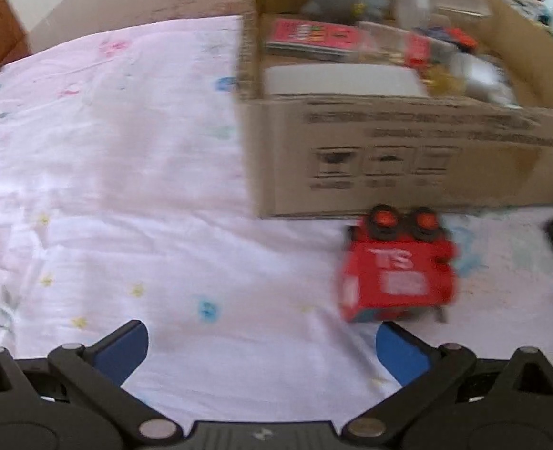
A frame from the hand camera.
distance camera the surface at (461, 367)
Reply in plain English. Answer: The surface at (461, 367) has a depth from the camera of 3.1 inches.
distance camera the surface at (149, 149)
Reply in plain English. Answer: The surface at (149, 149) has a depth from the camera of 8.4 inches.
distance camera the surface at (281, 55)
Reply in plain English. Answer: The surface at (281, 55) has a depth from the camera of 9.8 inches.
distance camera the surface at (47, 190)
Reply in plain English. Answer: The surface at (47, 190) has a depth from the camera of 7.7 inches.
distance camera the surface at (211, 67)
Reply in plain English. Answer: The surface at (211, 67) has a depth from the camera of 10.6 inches.
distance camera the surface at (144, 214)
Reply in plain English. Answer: The surface at (144, 214) has a depth from the camera of 7.3 inches.
